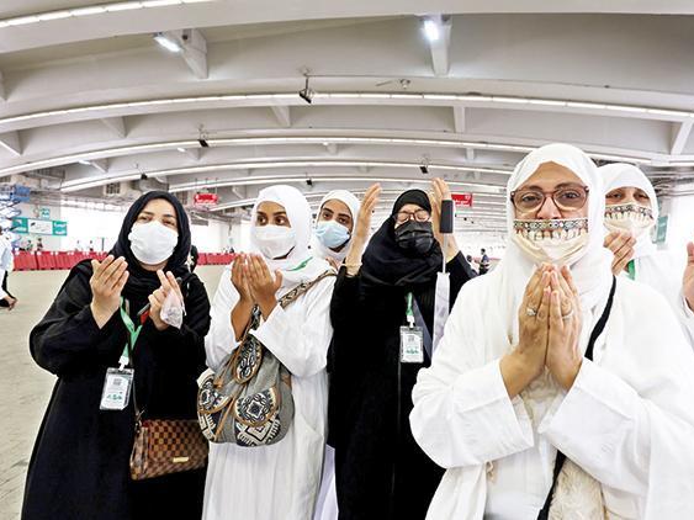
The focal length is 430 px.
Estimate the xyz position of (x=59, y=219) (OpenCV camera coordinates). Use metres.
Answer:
(-15.42, -2.17, 24.47)

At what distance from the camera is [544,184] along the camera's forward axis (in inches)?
44.3

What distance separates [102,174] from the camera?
64.0 feet

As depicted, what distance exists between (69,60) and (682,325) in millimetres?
11317

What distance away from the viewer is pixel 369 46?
25.6ft

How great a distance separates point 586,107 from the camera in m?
8.21

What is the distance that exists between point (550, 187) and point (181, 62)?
29.8ft

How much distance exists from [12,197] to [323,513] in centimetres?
2382

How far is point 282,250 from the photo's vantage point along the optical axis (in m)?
2.01

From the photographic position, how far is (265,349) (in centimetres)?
179

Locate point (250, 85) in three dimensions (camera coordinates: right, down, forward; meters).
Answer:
(-1.98, -3.63, 9.19)

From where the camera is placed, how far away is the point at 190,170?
57.8ft

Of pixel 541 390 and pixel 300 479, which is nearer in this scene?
pixel 541 390

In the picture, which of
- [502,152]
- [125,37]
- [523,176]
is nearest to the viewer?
[523,176]

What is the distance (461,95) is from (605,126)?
4358mm

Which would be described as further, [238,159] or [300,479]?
[238,159]

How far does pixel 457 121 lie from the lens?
10.4 meters

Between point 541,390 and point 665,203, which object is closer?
point 541,390

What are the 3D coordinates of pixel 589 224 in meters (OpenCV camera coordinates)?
(0.63, -0.09, 1.08)

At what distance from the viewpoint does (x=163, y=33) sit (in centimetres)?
727

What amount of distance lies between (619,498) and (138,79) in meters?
10.0

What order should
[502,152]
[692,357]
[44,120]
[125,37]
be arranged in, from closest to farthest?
[692,357] < [125,37] < [44,120] < [502,152]

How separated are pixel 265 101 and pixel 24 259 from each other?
1750 centimetres
